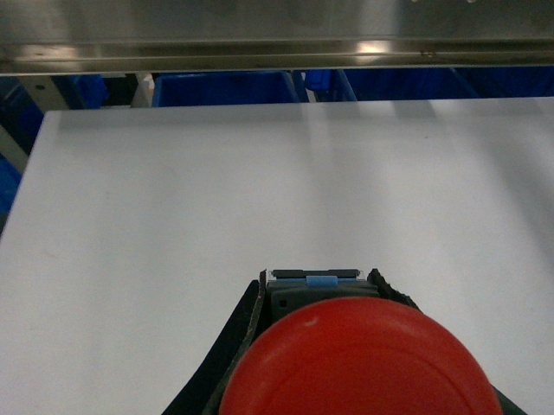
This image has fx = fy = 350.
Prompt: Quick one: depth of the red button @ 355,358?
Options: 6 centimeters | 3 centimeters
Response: 6 centimeters

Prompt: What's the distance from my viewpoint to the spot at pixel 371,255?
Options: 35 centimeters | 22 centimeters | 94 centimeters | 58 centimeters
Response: 35 centimeters

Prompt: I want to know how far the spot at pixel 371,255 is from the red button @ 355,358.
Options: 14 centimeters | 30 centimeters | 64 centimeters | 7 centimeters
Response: 30 centimeters

